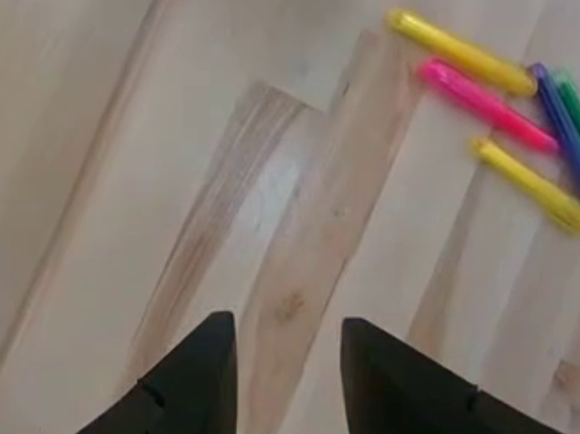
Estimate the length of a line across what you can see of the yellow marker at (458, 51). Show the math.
Physical size ≈ 8.9 cm
Opposite edges: (388, 16), (537, 91)
Apparent size = √((537 − 388)² + (91 − 16)²) = 167 px
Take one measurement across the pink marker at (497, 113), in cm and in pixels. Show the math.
Physical size ≈ 8.6 cm
Opposite edges: (423, 64), (555, 152)
Apparent size = √((555 − 423)² + (152 − 64)²) = 159 px
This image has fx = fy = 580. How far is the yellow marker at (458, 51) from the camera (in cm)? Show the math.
Depth = focal length × physical size ÷ apparent size = 580 × 8.9 ÷ 167 = 30.9 cm
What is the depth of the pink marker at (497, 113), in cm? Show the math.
Depth = focal length × physical size ÷ apparent size = 580 × 8.6 ÷ 159 = 31.4 cm
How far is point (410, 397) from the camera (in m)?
0.07
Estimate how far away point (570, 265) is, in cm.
31.6
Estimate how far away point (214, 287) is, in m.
0.29
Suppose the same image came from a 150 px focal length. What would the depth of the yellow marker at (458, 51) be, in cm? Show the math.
Depth = focal length × physical size ÷ apparent size = 150 × 8.9 ÷ 167 = 8.0 cm
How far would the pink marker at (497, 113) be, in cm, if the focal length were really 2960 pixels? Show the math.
Depth = focal length × physical size ÷ apparent size = 2960 × 8.6 ÷ 159 = 160.1 cm
